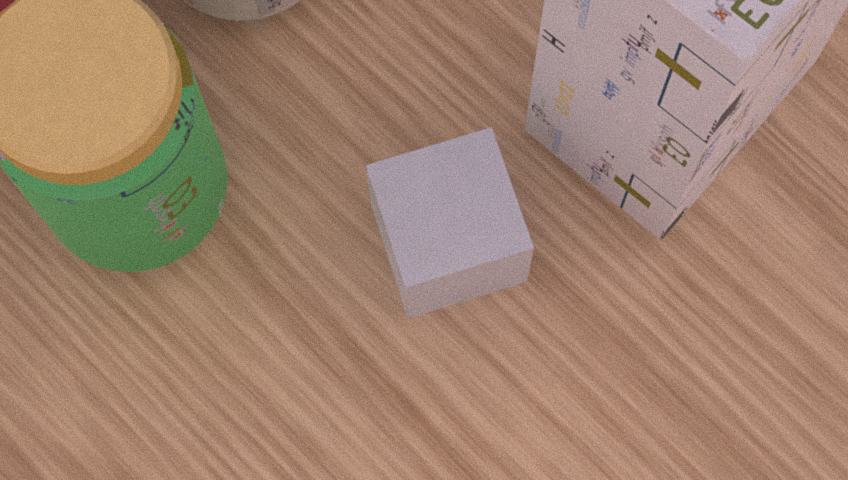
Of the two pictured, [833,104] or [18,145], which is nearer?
[18,145]

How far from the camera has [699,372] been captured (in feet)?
1.929

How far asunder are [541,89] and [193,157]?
0.121 meters

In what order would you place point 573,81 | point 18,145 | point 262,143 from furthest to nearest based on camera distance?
point 262,143 → point 573,81 → point 18,145

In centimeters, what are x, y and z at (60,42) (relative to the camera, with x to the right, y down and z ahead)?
(-11.1, -6.0, 50.3)

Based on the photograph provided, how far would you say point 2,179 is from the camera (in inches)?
24.01

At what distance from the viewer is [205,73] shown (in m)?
0.621

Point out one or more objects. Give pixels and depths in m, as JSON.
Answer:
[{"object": "jar", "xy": [108, 131], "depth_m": 0.495}]

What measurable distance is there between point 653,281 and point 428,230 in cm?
9.3

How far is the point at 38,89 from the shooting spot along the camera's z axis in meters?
0.499

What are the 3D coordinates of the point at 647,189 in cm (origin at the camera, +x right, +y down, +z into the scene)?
(7.7, -1.7, 56.8)

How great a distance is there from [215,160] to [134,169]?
0.211ft

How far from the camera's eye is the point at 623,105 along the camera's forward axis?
52.3 centimetres

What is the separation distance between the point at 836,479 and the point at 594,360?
9.3 centimetres

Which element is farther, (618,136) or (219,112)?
(219,112)

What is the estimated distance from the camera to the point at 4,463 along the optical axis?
0.581 meters

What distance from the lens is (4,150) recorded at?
49.5 cm

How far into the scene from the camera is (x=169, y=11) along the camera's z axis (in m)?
0.628
